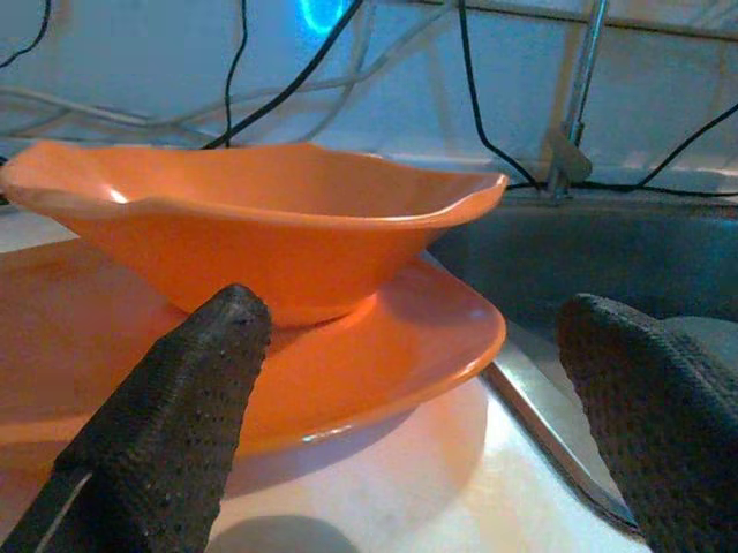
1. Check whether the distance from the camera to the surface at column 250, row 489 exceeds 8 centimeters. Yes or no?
Yes.
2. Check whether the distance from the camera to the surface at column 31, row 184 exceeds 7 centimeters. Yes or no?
Yes.
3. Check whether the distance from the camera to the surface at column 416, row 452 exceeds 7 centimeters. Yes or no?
Yes.
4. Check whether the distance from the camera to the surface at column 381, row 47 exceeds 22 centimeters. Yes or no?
Yes.
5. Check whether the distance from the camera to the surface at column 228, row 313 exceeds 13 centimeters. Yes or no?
No.
